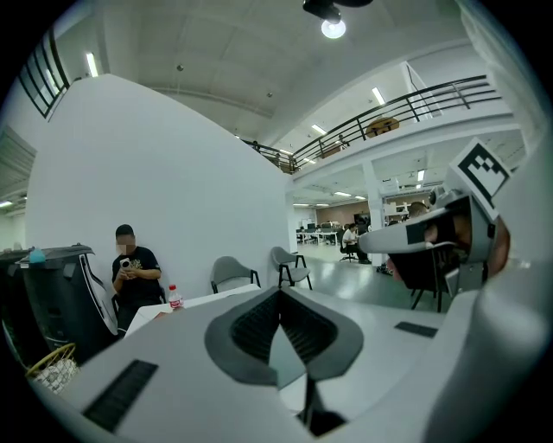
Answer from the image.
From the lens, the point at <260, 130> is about 5.93 m away.
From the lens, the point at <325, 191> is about 5.23 m away.
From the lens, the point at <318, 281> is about 2.49 m away.
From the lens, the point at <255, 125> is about 5.51 m away.
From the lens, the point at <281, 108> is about 4.46 m away.
